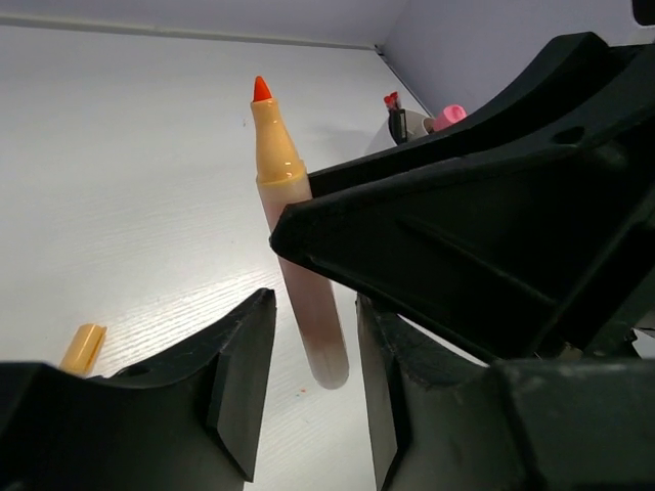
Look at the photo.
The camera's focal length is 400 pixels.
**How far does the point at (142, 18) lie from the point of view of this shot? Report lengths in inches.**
I'd estimate 23.7 in.

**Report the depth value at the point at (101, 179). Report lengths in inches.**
Looks like 16.9 in.

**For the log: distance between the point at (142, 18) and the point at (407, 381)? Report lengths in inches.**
It's about 28.4 in.

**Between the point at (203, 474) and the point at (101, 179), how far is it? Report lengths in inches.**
It's about 17.1 in.

